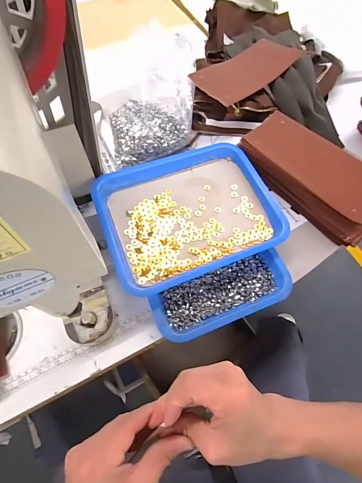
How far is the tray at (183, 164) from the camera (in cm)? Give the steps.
Opposite edges: (107, 244), (264, 183)
Real size ≈ 28.4 cm
Size in pixels = √((264 − 107)² + (244 − 183)²) = 168 px
Focal length ≈ 280 px
Distance = focal length × real size / size in pixels = 280 × 28.4 / 168 = 47.3 cm
